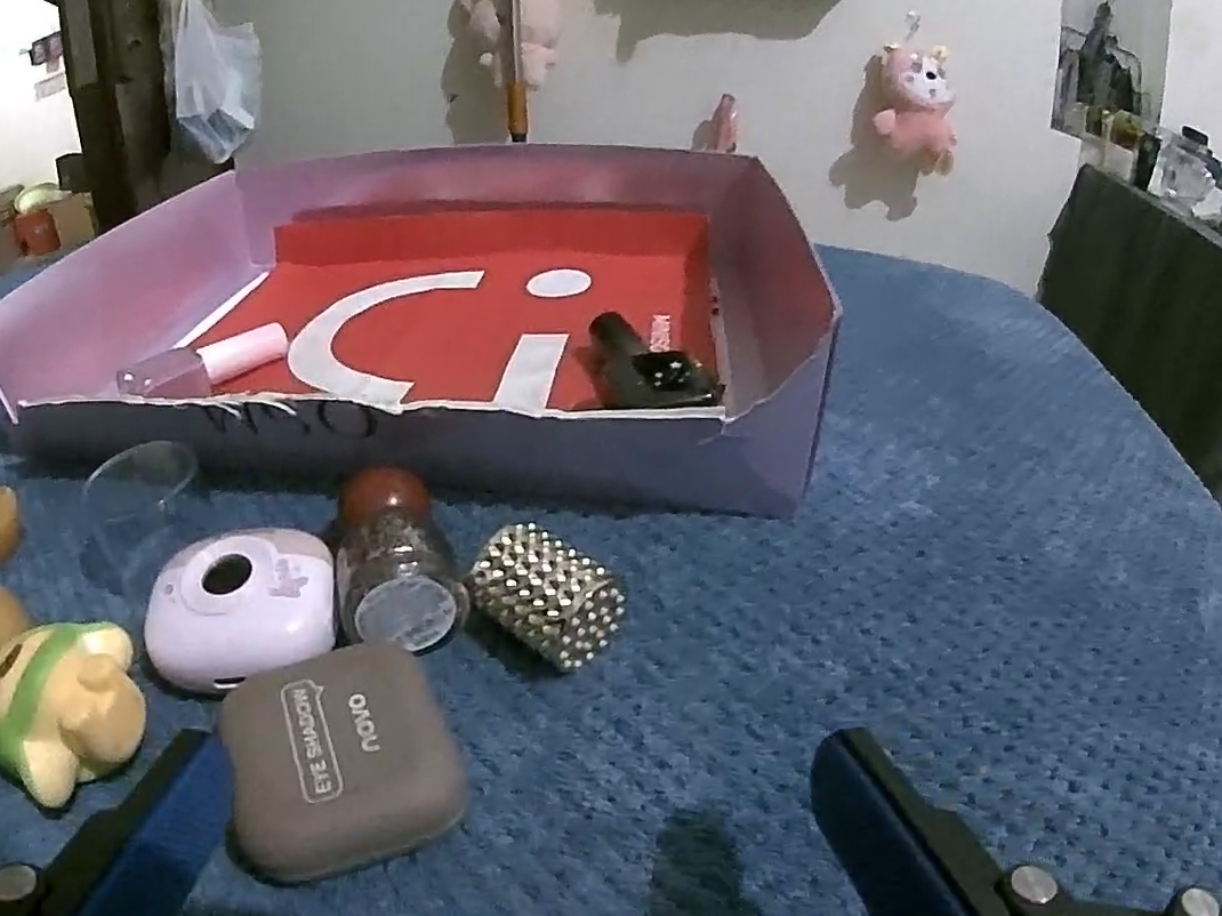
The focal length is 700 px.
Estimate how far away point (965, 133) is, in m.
0.998
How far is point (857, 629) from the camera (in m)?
0.168
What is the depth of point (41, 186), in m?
3.314
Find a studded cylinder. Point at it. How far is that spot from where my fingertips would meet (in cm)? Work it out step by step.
Where the fingertips would meet: pixel (526, 727), depth ≈ 12.9 cm
Studded cylinder: pixel (533, 585), depth ≈ 15.8 cm
Forward = object depth − fingertip depth = 15.8 − 12.9 = 2.9 cm
Right of the fingertips ≈ 0.2 cm
Down from the fingertips ≈ -2.5 cm
Total distance = √(forward² + right² + down²) = √(2.9² + 0.2² + (-2.5)²) = 3.8 cm
